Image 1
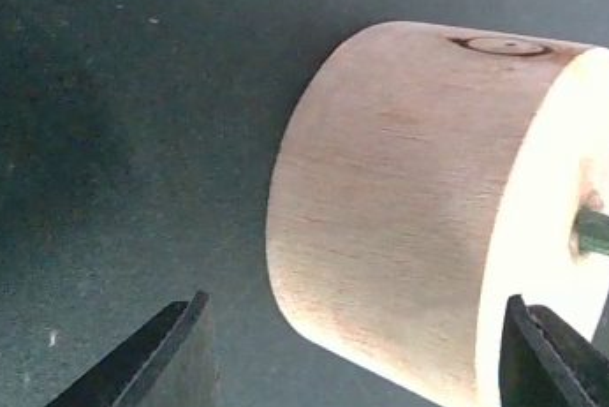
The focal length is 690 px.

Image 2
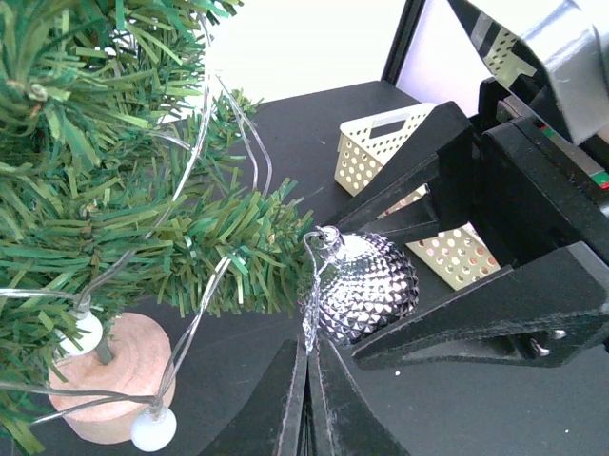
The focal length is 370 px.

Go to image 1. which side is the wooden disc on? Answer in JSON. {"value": "right"}
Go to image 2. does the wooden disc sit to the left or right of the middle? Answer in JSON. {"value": "left"}
